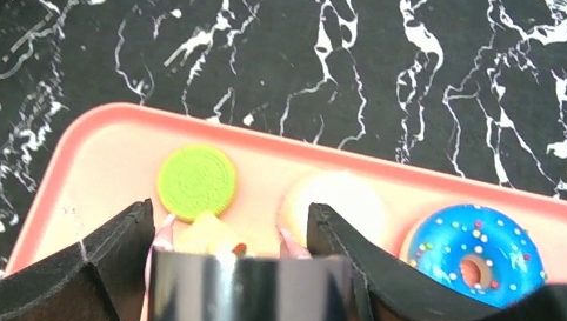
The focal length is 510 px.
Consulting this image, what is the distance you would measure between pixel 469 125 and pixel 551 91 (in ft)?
0.184

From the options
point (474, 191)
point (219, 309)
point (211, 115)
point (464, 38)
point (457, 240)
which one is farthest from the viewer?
point (464, 38)

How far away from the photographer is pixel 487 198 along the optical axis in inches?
11.07

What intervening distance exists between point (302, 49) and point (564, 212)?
0.172 m

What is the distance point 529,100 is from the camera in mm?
310

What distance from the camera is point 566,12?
33.3cm

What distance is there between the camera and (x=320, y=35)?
1.062 feet

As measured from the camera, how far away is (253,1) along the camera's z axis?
0.332 metres

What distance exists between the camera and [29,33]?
1.049 ft

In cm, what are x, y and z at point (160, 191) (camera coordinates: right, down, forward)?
(-6.7, 1.7, 27.6)

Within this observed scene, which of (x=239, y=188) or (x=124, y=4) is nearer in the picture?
(x=239, y=188)

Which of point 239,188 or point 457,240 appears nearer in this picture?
point 457,240

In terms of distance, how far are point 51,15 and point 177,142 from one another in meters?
0.130

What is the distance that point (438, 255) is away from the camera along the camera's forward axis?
24.4cm

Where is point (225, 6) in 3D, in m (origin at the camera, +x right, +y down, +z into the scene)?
(-0.038, -0.101, 0.330)

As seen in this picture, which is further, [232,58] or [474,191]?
[232,58]

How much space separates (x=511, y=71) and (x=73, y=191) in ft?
0.881

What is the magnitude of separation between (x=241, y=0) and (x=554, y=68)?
19.9 centimetres

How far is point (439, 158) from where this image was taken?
0.296 m

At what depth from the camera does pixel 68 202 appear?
277mm

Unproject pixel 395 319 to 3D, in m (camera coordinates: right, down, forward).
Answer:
(0.014, 0.019, 0.064)

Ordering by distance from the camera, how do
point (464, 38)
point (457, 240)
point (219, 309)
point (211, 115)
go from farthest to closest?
point (464, 38), point (211, 115), point (457, 240), point (219, 309)

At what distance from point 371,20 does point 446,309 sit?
282 millimetres
